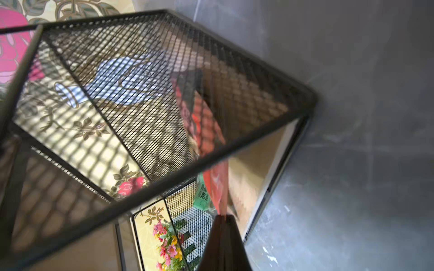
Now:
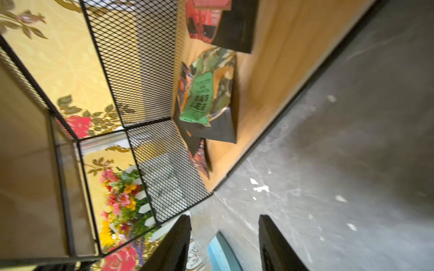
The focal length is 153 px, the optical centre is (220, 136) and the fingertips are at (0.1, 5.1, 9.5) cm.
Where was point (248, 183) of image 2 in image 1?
[262, 250]
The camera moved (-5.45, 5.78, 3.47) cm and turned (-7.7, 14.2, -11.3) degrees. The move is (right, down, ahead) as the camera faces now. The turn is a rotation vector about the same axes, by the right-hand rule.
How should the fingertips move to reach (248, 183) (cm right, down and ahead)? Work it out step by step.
In image 1: (262, 250)
Lens distortion: small
Without the rotation = (262, 250) rotated by (7.7, -14.2, 11.3) degrees = (203, 221)
Disparity in x = 203 - 248 = -45 px
Pixels from centre = 203 - 220 = -17 px
Depth = (focal length * move right - pixels from centre * move ahead) / disparity = (153 * (-5.45) - (-17) * 3.47) / (-45) = (-833.85 - (-58.99)) / (-45) = -774.86 / (-45) = 17.2 cm
Right of the camera ≈ 3.2 cm
Down from the camera ≈ 5.0 cm
From the fingertips = (right, down, depth) - fingertips = (3.2, 5.0, 17.2) - (0.1, 5.1, 9.5) = (3.1, -0.1, 7.7) cm
Would the fingertips close on that exact spot? no
